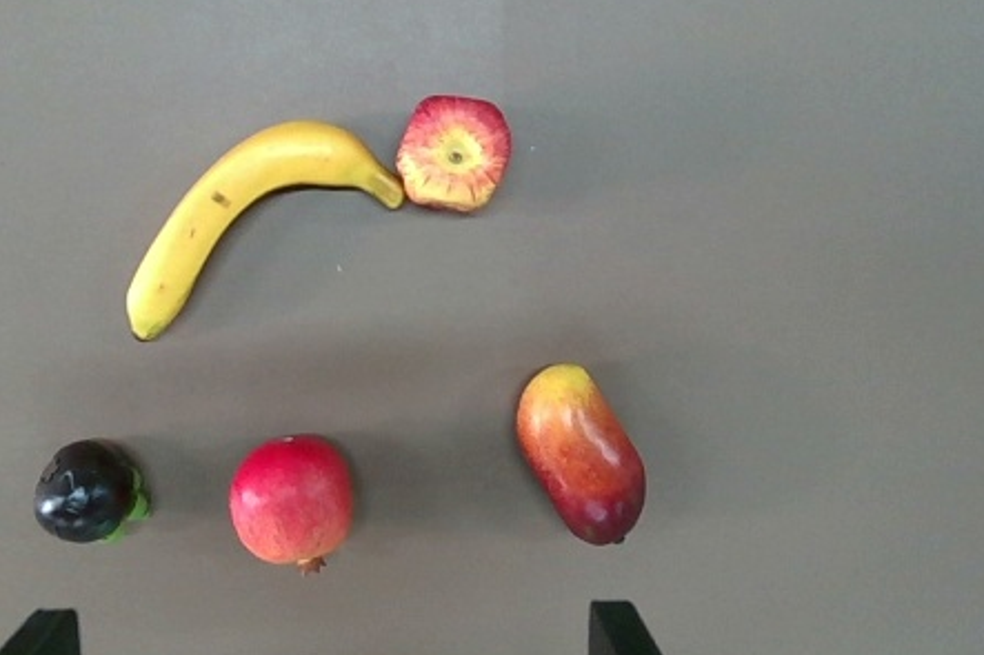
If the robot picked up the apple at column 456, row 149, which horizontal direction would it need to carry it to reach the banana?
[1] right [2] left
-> 2
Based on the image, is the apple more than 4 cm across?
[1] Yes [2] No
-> 1
